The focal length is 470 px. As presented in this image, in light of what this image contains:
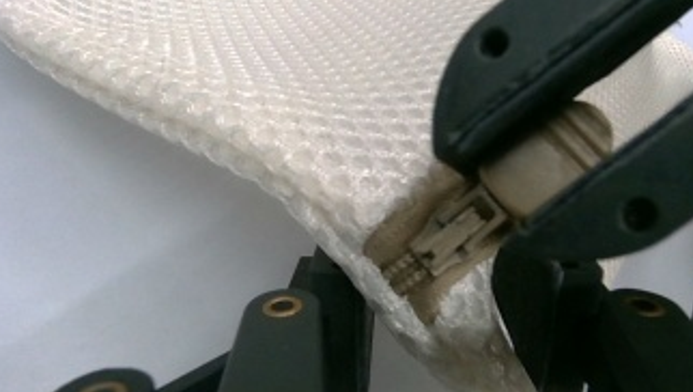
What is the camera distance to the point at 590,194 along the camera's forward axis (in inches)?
1.62

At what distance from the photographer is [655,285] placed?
158 mm

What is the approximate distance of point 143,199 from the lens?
109 mm

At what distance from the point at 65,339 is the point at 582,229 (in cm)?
9.1

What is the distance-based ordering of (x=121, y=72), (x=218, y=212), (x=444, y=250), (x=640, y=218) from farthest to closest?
1. (x=218, y=212)
2. (x=121, y=72)
3. (x=444, y=250)
4. (x=640, y=218)

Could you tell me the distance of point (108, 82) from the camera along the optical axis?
0.276 feet

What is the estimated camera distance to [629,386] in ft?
0.149

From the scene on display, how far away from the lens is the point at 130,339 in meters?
0.094

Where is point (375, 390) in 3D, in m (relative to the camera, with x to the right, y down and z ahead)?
(0.007, 0.044, 0.104)

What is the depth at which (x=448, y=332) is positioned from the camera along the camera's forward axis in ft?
0.223

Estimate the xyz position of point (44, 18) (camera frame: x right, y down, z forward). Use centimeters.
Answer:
(-5.5, -3.3, 9.1)

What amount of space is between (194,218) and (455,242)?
2.74 inches

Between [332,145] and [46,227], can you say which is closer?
[332,145]

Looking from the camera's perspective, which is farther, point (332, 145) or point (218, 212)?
point (218, 212)

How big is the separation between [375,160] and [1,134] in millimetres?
84

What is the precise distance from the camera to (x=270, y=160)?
73mm

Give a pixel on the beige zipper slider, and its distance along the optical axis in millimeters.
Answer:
(470, 229), 59 millimeters

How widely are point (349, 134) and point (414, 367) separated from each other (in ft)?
0.205
